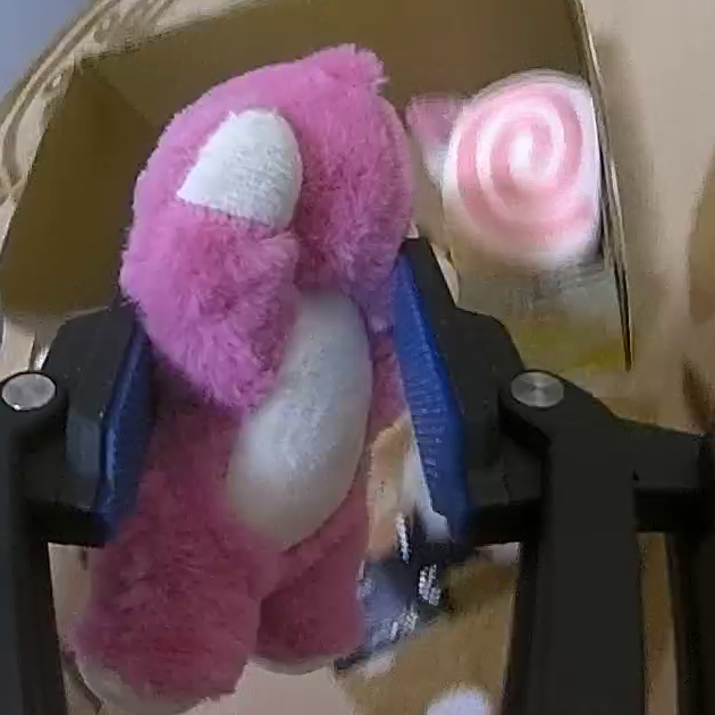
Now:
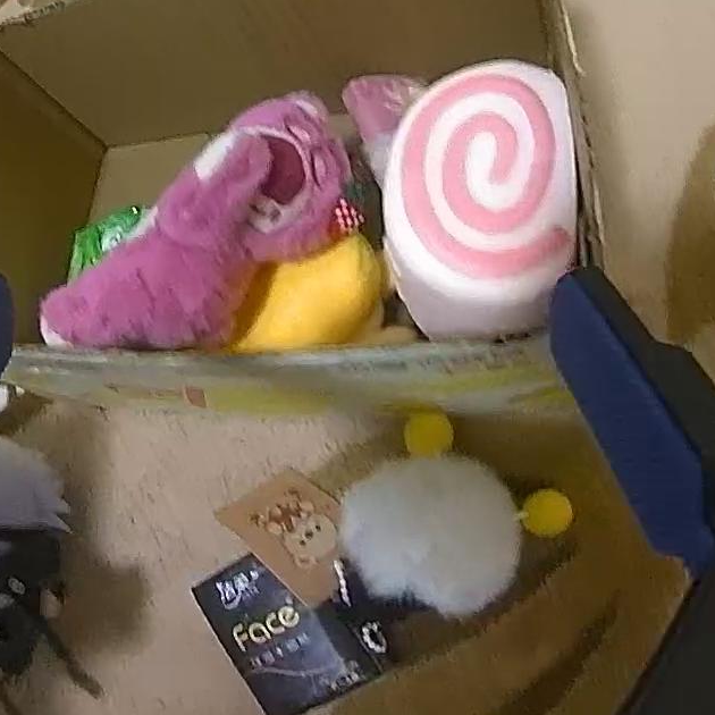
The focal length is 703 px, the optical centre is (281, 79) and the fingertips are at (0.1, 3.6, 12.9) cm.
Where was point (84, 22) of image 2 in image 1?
[176, 45]
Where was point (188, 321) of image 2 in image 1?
[265, 295]
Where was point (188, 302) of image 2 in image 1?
[265, 279]
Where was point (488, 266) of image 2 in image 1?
[528, 235]
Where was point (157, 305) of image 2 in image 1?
[236, 284]
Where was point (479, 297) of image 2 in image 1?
[522, 261]
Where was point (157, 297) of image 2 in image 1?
[236, 278]
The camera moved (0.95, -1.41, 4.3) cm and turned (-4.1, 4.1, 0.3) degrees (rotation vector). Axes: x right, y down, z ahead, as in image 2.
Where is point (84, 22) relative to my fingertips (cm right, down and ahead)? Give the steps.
Same point in image 1: (176, 45)
Lens distortion: too large to triangulate
Depth by eye: about 28.6 cm
Right of the camera: about -8.3 cm
Down from the camera: about -2.4 cm
Offset = (right, down, depth) - fingertips = (-8.3, -2.4, 28.6) - (0.1, 3.6, 12.9) = (-8.4, -6.0, 15.7) cm
Would closing now pinch that exact spot? no
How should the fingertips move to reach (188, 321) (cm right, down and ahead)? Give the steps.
Same point in image 1: (265, 295)
Lens distortion: small
Without the rotation = (265, 295) rotated by (4.1, -4.1, -0.3) degrees = (216, 242)
Disparity in y = 242 - 321 = -79 px
Pixels from centre = 242 - 79 = 163 px
Depth = (focal length * move down - pixels from centre * move ahead) / disparity = (703 * (-1.41) - 163 * 4.3) / (-79) = (-991.23 - 700.9) / (-79) = -1692.13 / (-79) = 21.4 cm
Right of the camera: about -3.0 cm
Down from the camera: about 7.7 cm
Offset = (right, down, depth) - fingertips = (-3.0, 7.7, 21.4) - (0.1, 3.6, 12.9) = (-3.1, 4.1, 8.5) cm
Would closing now pinch that exact spot? no
